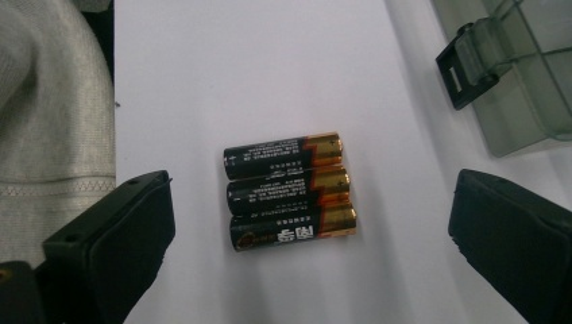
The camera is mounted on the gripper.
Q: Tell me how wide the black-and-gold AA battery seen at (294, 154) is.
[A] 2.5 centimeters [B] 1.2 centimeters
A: [B]
